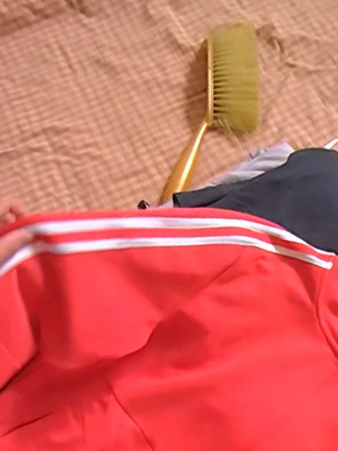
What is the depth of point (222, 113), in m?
0.726
